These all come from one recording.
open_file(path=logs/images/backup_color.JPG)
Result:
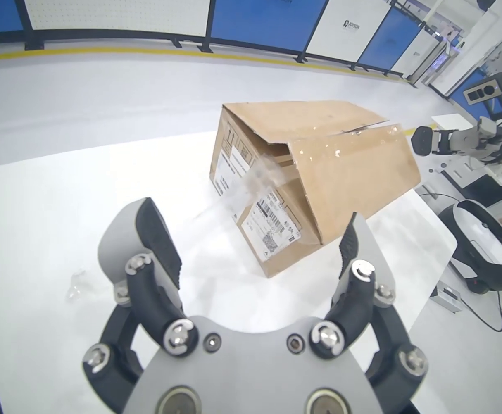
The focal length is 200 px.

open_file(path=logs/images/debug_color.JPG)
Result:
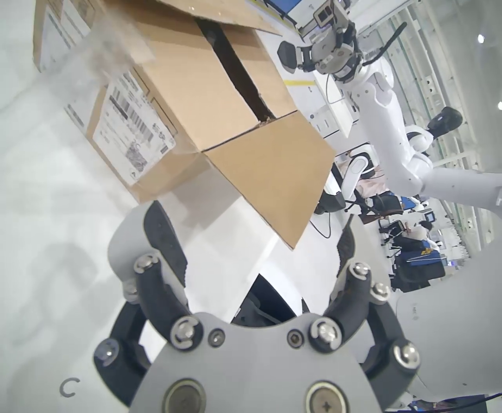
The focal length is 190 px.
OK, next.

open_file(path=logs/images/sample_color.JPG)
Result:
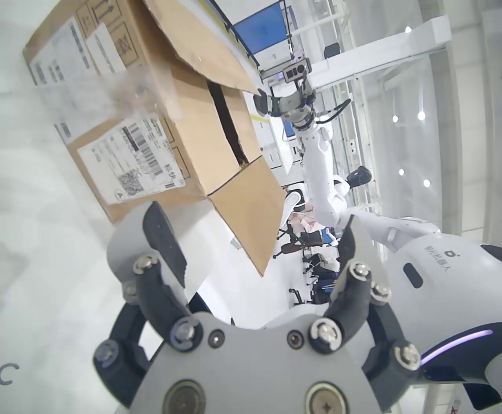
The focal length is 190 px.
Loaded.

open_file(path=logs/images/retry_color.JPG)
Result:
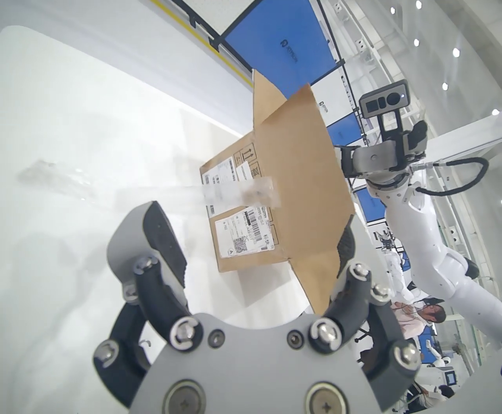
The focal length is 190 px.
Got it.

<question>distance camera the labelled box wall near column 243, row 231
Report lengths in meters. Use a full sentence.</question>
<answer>The image puts the labelled box wall near column 243, row 231 at a depth of 0.35 m.</answer>
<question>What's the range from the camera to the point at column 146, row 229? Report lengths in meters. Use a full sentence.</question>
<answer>Seen from the camera, the point at column 146, row 229 lies at a depth of 0.08 m.</answer>
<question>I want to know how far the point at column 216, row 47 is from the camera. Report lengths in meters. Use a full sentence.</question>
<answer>The camera depth at the point at column 216, row 47 is 1.96 m.</answer>
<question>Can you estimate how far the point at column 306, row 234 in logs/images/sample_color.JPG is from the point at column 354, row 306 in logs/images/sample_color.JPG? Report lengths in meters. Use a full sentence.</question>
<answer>The straight-line distance between the point at column 354, row 306 in logs/images/sample_color.JPG and the point at column 306, row 234 in logs/images/sample_color.JPG is 3.07 m.</answer>
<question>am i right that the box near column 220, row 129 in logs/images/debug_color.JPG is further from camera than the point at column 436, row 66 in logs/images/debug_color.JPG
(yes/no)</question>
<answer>No.</answer>
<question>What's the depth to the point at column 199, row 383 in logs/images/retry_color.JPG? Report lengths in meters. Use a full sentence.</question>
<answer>The point at column 199, row 383 in logs/images/retry_color.JPG has a depth from the camera of 0.05 m.</answer>
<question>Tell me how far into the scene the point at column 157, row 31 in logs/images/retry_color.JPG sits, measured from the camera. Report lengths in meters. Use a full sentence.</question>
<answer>From the lens, the point at column 157, row 31 in logs/images/retry_color.JPG is about 1.34 m away.</answer>
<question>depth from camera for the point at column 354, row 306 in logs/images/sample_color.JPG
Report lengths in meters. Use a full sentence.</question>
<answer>Relative to the camera, the point at column 354, row 306 in logs/images/sample_color.JPG sits at a depth of 0.07 m.</answer>
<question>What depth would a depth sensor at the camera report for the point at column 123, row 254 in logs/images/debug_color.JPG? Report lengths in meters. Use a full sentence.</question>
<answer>The point at column 123, row 254 in logs/images/debug_color.JPG is at a depth of 0.08 m.</answer>
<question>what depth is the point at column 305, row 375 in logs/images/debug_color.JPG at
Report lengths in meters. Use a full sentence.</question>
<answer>The z-distance from the camera to the point at column 305, row 375 in logs/images/debug_color.JPG is 0.05 m.</answer>
